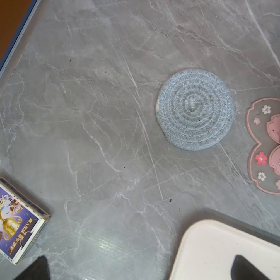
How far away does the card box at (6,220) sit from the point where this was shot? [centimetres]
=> 22.9
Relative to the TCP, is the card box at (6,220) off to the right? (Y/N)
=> N
